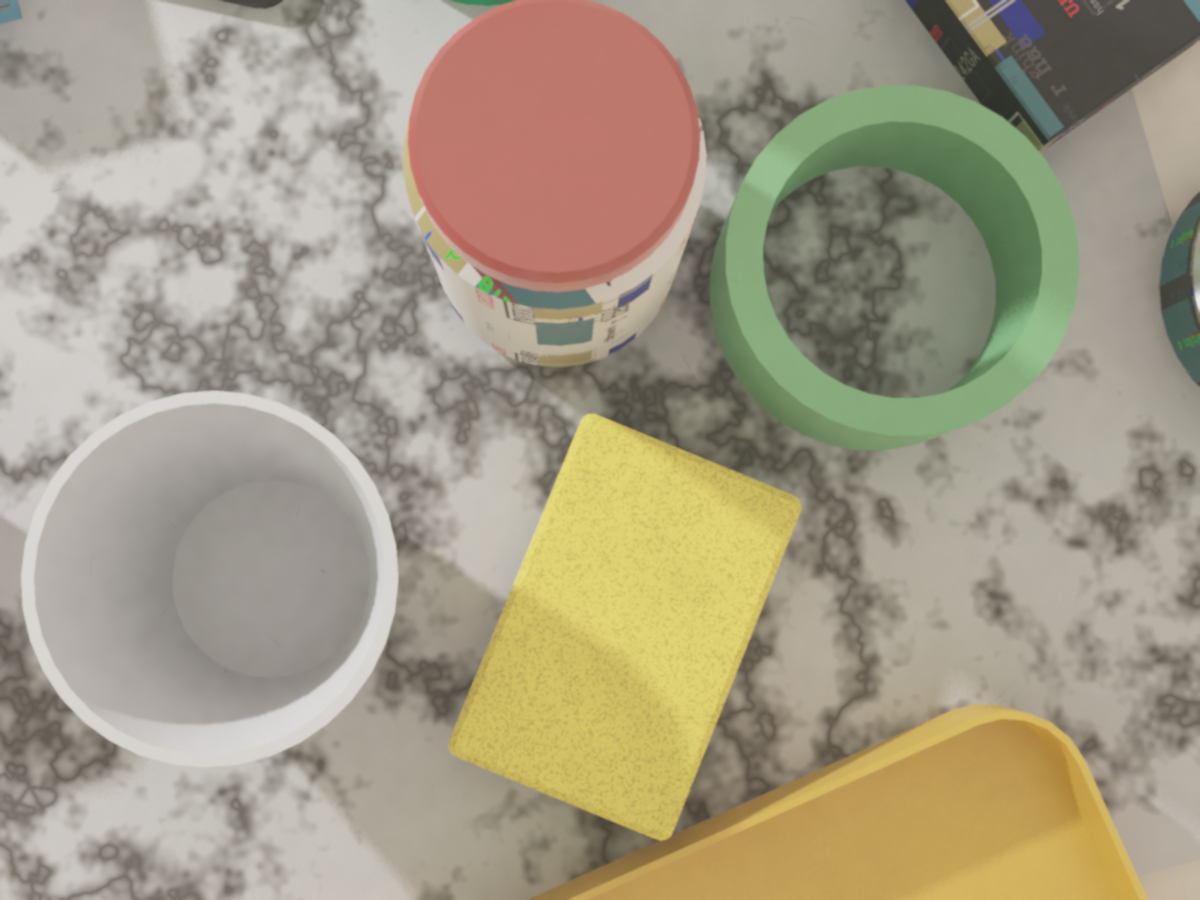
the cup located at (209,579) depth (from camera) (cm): 47
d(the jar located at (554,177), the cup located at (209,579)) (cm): 18
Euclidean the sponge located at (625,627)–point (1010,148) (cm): 17
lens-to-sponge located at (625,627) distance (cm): 44
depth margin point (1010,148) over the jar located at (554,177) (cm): 8
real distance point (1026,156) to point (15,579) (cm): 31
